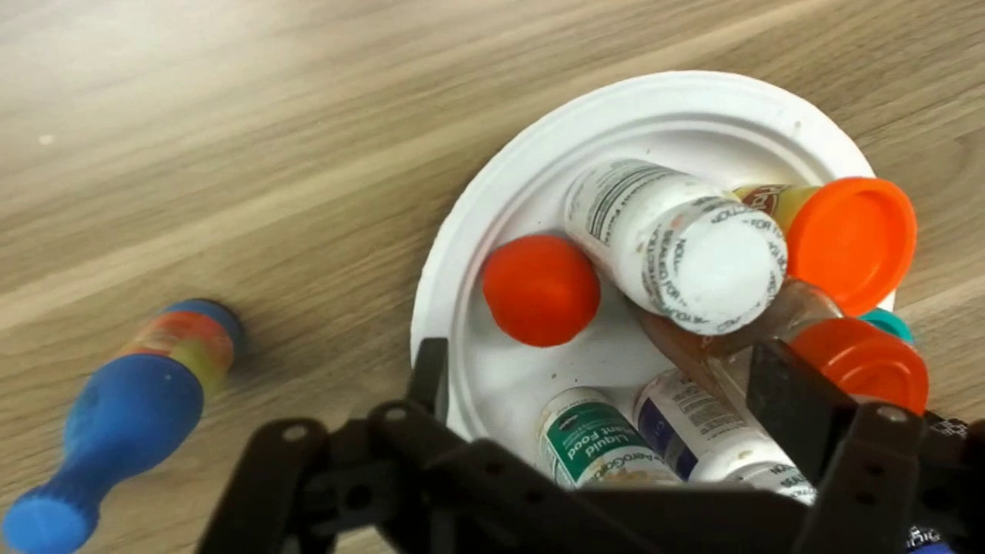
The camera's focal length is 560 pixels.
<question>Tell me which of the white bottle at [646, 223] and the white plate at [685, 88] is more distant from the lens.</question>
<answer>The white plate.</answer>
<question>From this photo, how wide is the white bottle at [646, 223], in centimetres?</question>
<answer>4.3 centimetres.</answer>
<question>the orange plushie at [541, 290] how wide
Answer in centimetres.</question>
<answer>4.2 centimetres.</answer>
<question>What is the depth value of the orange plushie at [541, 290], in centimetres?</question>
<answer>19.9 centimetres.</answer>
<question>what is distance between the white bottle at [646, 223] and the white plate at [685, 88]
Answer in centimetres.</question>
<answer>7.1 centimetres.</answer>
